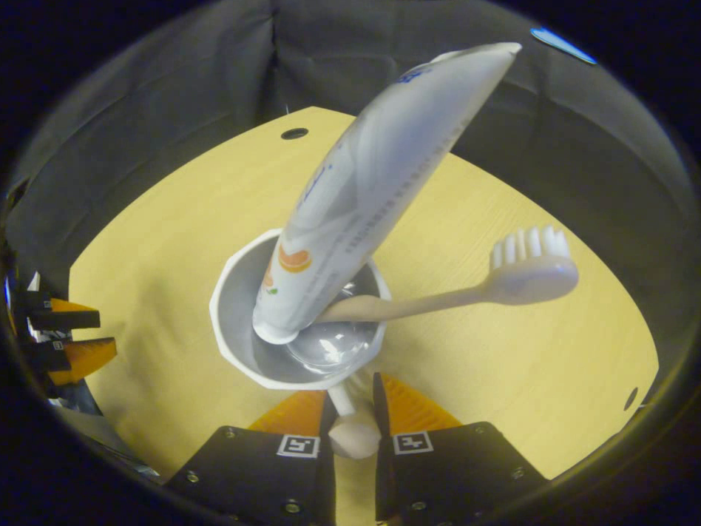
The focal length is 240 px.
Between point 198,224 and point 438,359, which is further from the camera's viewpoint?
point 198,224

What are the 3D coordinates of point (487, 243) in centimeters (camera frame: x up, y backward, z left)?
(2.7, -24.1, -15.8)

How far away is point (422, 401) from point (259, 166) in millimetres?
397

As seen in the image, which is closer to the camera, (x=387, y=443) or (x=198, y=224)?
(x=387, y=443)

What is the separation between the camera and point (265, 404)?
0.536 ft

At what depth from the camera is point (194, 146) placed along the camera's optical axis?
67.4 cm

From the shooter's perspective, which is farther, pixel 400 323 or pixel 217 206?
pixel 217 206

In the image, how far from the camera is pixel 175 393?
0.16 metres

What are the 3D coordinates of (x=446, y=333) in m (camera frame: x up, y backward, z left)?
(-0.071, -0.192, -0.086)

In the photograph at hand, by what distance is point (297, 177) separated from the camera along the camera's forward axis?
0.31m

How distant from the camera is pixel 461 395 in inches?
6.24

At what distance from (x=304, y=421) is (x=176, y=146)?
1.04 metres

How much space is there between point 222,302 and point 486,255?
0.825 ft

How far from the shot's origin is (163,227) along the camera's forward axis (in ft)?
0.94

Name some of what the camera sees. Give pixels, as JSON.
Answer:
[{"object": "toothpaste", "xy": [366, 195]}]

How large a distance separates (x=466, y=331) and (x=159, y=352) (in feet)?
1.08

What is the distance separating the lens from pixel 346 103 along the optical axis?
496 millimetres

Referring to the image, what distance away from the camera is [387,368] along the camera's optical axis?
179 millimetres
